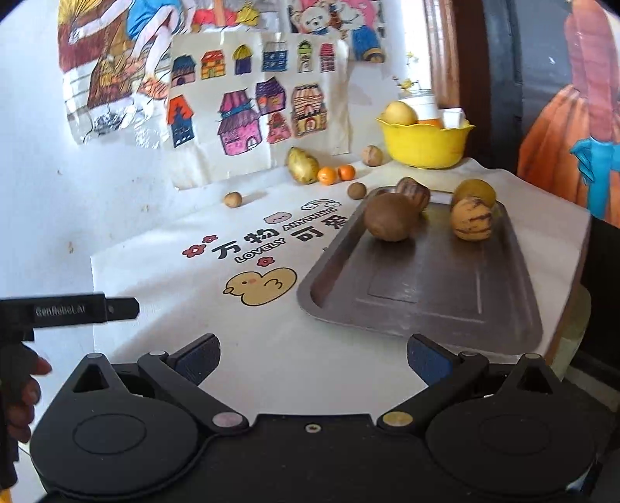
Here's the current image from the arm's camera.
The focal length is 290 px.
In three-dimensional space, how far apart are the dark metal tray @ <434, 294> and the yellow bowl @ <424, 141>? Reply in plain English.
The straight-line distance between the dark metal tray @ <434, 294> and the yellow bowl @ <424, 141> is 362 mm.
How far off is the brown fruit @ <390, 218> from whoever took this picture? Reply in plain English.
Looking through the camera, the brown fruit @ <390, 218> is about 292 mm away.
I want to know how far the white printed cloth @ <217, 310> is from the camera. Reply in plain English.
The image puts the white printed cloth @ <217, 310> at a depth of 248 mm.
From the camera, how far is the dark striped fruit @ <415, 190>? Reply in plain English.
The range from the camera to the dark striped fruit @ <415, 190> is 345 mm.
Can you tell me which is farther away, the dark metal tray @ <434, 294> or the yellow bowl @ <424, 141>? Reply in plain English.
Ranking the dark metal tray @ <434, 294> and the yellow bowl @ <424, 141> by depth, the farther comes out as the yellow bowl.
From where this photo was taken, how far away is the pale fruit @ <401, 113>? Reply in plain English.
As far as I can tell, the pale fruit @ <401, 113> is 458 mm from the camera.
